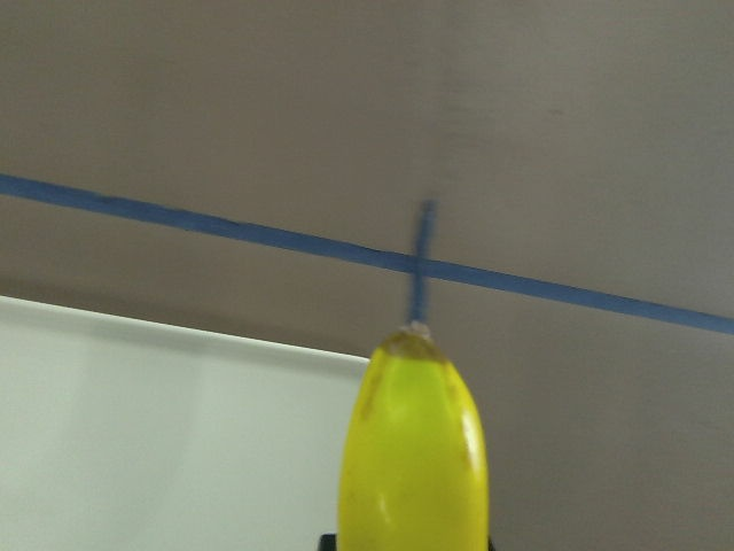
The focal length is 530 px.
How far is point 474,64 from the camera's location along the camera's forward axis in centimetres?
33.1

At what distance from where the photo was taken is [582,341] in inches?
13.13

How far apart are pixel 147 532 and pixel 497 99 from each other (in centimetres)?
31.1

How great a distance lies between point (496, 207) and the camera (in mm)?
326

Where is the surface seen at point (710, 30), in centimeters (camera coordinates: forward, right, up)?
(38.2, 24.7, 17.9)

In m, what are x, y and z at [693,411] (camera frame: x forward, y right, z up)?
(0.349, 0.214, -0.087)

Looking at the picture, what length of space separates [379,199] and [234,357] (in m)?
0.119

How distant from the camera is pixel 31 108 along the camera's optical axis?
26.7 centimetres

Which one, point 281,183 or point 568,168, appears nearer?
point 281,183

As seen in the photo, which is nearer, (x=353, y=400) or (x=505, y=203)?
(x=353, y=400)

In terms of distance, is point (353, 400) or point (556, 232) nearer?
point (353, 400)

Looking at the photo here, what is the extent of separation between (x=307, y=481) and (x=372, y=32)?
0.257m

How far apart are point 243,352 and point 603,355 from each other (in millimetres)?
222

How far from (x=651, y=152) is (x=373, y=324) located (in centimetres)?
22.6

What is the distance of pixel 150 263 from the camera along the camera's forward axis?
10.84 inches

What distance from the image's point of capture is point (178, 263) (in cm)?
27.9

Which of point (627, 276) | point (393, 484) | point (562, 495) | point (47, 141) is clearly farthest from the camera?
point (627, 276)

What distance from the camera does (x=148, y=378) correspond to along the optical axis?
26.9 cm

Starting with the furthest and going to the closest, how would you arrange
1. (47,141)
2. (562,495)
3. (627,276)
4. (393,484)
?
(627,276)
(562,495)
(47,141)
(393,484)

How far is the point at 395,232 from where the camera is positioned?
0.309 m

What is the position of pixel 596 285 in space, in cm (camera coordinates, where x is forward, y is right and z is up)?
(34.0, 14.6, -0.4)

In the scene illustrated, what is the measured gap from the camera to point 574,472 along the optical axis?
1.065ft

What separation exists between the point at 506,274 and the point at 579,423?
10.2cm
